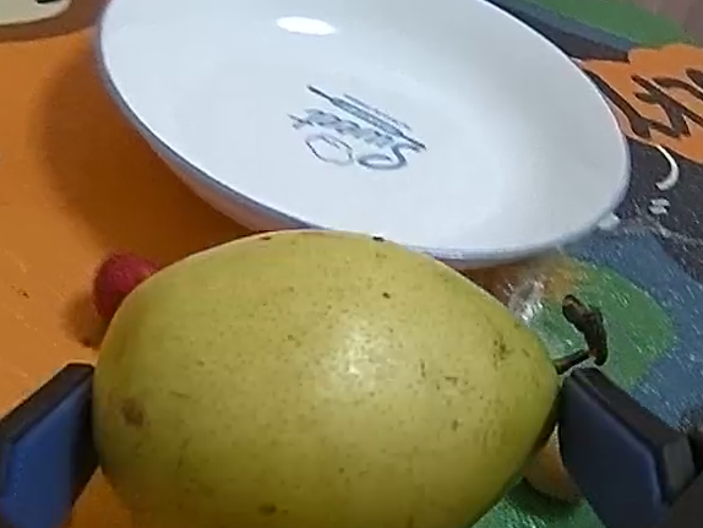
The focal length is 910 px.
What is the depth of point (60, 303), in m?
0.265
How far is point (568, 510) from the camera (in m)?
0.249
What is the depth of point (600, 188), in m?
0.323
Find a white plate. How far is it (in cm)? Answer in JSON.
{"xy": [316, 86], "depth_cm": 39.0}
